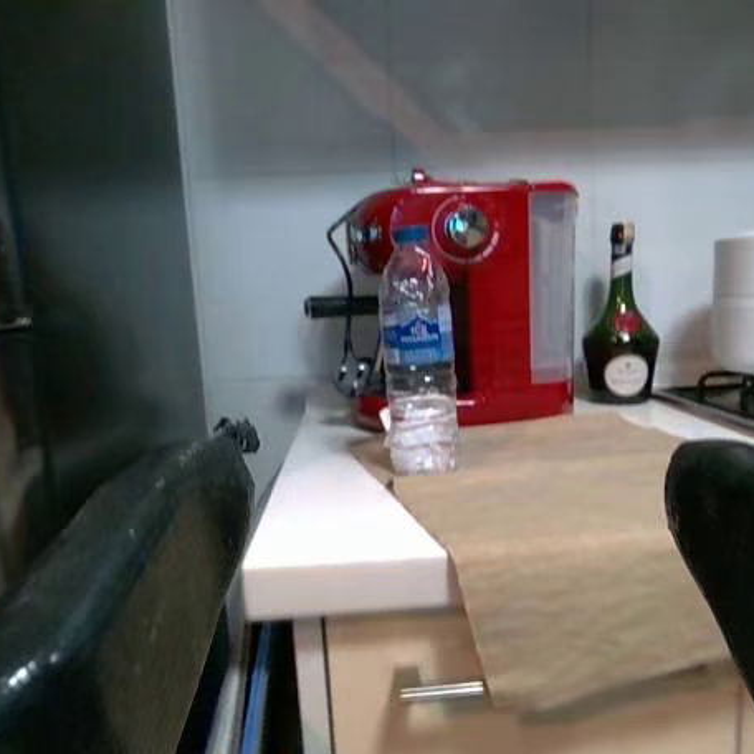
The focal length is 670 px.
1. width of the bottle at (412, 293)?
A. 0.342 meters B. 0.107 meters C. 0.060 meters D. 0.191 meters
C. 0.060 meters
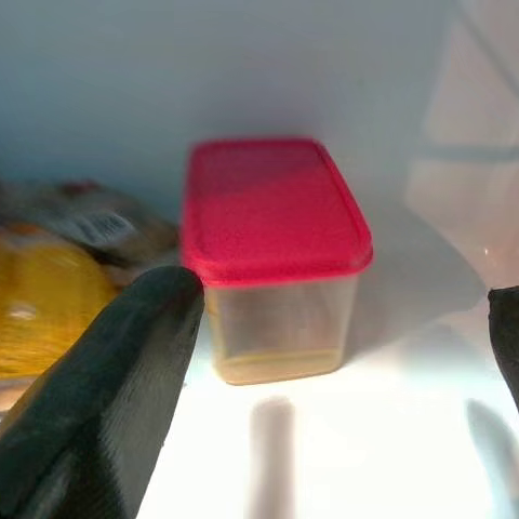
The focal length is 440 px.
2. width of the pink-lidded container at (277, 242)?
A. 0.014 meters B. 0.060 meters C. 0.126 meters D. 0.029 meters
B. 0.060 meters
